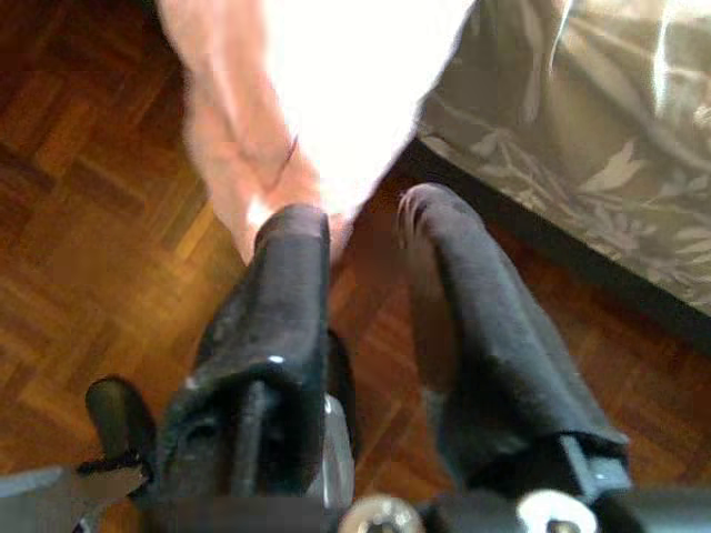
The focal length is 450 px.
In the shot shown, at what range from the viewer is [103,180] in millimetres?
685

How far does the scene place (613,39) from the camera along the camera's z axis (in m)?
0.276

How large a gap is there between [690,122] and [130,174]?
693 millimetres

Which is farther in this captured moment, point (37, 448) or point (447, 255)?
point (37, 448)

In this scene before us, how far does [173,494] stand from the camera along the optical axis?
6.1 centimetres

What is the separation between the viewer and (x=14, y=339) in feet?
2.187

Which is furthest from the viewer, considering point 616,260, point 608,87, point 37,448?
point 37,448

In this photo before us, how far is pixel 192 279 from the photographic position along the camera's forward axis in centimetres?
67.3

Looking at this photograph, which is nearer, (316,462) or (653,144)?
(316,462)

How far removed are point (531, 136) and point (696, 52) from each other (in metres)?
0.110

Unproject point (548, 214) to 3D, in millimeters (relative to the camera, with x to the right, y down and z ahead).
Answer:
(202, -49, 452)

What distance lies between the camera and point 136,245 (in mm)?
677

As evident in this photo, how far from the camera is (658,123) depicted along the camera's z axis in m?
0.296

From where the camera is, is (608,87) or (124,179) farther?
(124,179)

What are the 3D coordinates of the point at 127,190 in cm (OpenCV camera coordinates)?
(-34.7, -11.2, 68.3)

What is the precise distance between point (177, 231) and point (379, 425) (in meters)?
0.429

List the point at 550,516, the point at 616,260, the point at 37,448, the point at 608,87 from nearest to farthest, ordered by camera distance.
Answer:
the point at 550,516, the point at 608,87, the point at 616,260, the point at 37,448

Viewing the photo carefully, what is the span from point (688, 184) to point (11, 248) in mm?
848

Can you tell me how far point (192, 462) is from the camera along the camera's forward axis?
0.066 m

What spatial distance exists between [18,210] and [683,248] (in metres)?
0.864

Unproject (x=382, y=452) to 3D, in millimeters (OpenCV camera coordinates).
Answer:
(47, 288, 670)

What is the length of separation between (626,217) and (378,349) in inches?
15.58

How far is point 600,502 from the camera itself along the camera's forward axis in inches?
2.43
